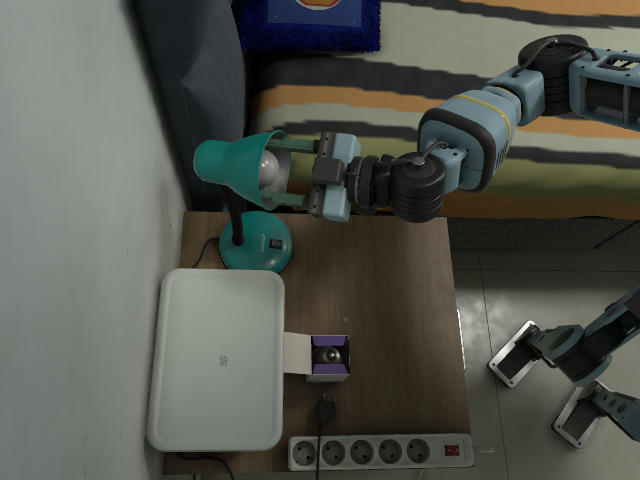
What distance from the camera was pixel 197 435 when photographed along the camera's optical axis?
0.733 meters

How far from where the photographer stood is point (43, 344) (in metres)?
0.394

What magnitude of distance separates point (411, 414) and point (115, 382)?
0.535 meters

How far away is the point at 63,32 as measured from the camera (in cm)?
42.2

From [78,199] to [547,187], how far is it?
3.245 ft

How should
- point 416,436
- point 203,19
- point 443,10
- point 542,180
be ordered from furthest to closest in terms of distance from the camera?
point 443,10 → point 542,180 → point 416,436 → point 203,19

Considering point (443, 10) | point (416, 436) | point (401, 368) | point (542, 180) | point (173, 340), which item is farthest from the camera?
point (443, 10)

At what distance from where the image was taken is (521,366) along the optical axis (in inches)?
58.69

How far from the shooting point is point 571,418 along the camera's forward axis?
145.6 centimetres

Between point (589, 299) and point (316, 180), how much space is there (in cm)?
126.0

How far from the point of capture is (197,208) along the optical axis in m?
1.108

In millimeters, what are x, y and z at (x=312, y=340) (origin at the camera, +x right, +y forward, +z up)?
(-12, 900, -167)

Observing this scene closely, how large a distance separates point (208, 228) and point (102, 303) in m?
0.494

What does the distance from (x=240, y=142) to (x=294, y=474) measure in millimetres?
963

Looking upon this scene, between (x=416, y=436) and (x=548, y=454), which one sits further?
(x=548, y=454)

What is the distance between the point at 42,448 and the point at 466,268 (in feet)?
4.546

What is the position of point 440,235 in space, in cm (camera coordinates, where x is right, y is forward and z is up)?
(23.6, 106.5, 0.9)

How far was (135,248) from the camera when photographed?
2.189 feet

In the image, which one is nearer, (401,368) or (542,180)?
(401,368)

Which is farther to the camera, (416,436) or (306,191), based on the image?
(306,191)

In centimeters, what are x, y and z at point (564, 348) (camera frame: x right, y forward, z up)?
(48.2, 107.0, -21.4)

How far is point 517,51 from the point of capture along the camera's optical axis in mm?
1212

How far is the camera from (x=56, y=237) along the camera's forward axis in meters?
0.415
